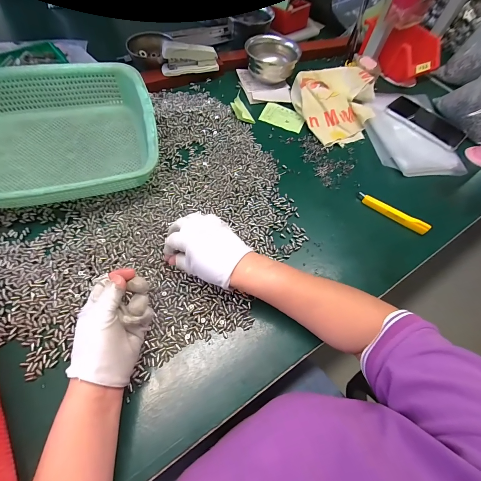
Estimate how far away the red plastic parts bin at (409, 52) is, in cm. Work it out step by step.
Edges: (378, 56), (440, 56)
Actual size: about 15.8 cm
Size in the image = 440 - 378 = 62 px
Focal length: about 260 px
Distance from the camera = focal length * actual size / size in the image = 260 * 15.8 / 62 = 66.3 cm
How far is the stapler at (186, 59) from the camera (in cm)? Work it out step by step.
Edges: (161, 68), (219, 66)
Actual size: about 12.6 cm
Size in the image = sqrt((219 - 161)^2 + (68 - 66)^2) = 58 px
Distance from the camera = focal length * actual size / size in the image = 260 * 12.6 / 58 = 56.5 cm
